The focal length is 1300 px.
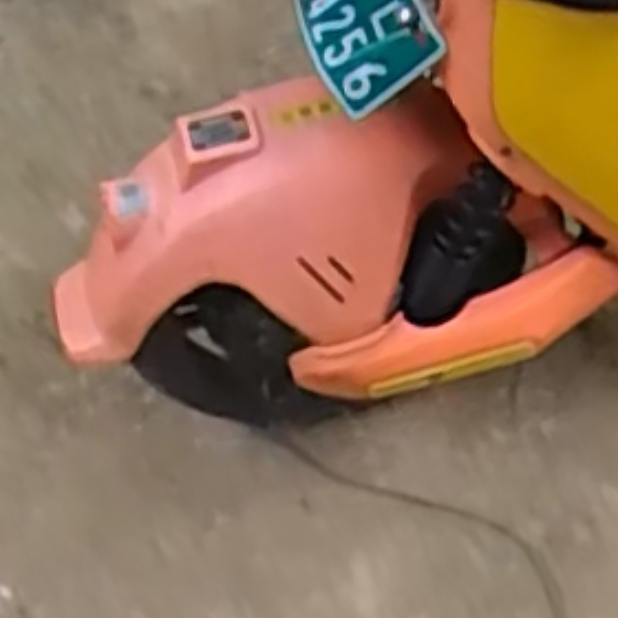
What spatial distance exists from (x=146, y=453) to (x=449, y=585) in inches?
13.69

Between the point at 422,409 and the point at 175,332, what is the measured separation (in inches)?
11.89

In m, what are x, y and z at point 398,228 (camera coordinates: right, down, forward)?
(0.074, -0.067, 1.074)

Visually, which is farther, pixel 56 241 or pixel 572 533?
pixel 56 241

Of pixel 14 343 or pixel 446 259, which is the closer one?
pixel 446 259

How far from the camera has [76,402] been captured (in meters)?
1.414

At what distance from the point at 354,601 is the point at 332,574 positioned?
0.035 meters

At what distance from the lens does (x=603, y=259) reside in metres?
1.143

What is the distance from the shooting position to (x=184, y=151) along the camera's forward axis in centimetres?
106.3

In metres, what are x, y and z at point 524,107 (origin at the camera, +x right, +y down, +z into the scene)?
(0.164, -0.154, 0.978)

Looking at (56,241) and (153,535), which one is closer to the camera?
(153,535)

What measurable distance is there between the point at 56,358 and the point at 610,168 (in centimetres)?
69.9

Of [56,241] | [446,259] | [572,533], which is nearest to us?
[446,259]

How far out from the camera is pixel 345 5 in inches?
39.09

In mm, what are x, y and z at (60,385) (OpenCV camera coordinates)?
(-267, 81, 1416)

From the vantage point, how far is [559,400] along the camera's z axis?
143.0 cm

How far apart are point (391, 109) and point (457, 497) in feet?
1.727

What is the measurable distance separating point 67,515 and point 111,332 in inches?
11.30

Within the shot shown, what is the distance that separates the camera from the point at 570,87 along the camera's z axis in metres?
0.963

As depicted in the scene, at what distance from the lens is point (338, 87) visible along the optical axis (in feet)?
3.219

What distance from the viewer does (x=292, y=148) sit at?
1033 millimetres

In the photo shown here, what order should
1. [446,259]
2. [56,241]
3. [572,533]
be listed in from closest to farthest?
[446,259]
[572,533]
[56,241]

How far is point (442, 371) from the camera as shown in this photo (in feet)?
3.797
